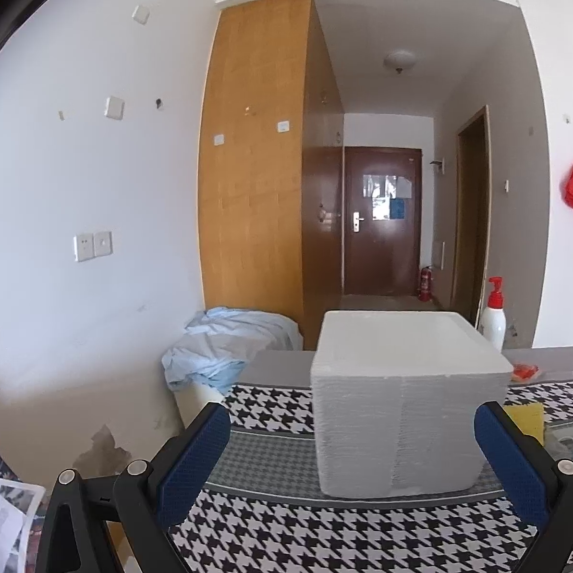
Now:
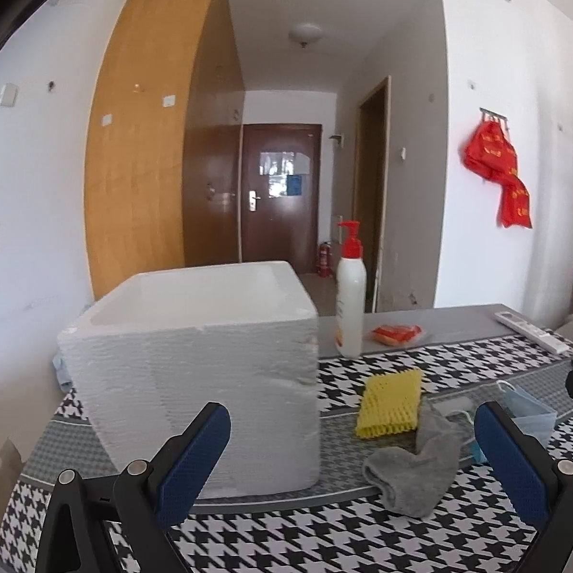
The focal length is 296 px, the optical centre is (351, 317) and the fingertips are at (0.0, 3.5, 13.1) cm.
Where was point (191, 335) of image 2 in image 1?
[441, 380]
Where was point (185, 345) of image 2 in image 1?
[434, 387]
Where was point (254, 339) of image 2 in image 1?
[484, 383]
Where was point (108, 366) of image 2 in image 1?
[363, 398]
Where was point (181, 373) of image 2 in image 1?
[423, 405]
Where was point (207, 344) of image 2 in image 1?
[449, 386]
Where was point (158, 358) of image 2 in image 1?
[410, 395]
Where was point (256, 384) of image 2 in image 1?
[472, 413]
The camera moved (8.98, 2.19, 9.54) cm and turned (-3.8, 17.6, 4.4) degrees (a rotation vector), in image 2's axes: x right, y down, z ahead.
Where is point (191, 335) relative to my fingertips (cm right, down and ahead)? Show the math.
Match in image 1: (441, 380)
Lens distortion: too large to triangulate
Depth ~ 14.4 cm
Right of the camera ~ -8.6 cm
Down from the camera ~ 0.9 cm
From the fingertips = (right, down, depth) - fingertips = (-8.6, 0.9, 14.4) - (0.0, 3.5, 13.1) = (-8.6, -2.6, 1.3) cm
Would the fingertips close on that exact spot? no
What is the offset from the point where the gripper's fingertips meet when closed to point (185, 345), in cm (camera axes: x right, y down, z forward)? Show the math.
Match in image 1: (434, 387)
Lens distortion: too large to triangulate
Depth ~ 14.5 cm
Right of the camera ~ -9.2 cm
Down from the camera ~ 1.5 cm
From the fingertips = (right, down, depth) - fingertips = (-9.2, 1.5, 14.5) - (0.0, 3.5, 13.1) = (-9.2, -2.0, 1.4) cm
Would the fingertips close on that exact spot? no
